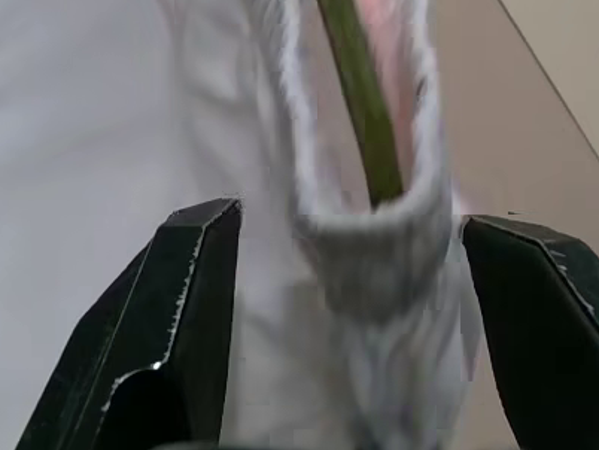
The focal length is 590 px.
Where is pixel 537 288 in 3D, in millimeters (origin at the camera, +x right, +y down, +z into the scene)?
(30, 8, 75)

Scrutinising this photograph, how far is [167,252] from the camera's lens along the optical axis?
7.4cm

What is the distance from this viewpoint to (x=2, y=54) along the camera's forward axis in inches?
8.58

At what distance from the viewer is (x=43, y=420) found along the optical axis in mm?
59

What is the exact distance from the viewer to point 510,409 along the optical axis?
83 mm

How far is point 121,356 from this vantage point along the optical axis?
0.062 metres

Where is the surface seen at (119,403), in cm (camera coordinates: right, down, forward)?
(-1.8, 1.8, 5.9)

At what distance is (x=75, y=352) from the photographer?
0.064 meters

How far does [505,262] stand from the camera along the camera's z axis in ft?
0.270

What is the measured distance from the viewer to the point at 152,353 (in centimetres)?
6.2

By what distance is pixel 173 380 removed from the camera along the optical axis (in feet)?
0.202
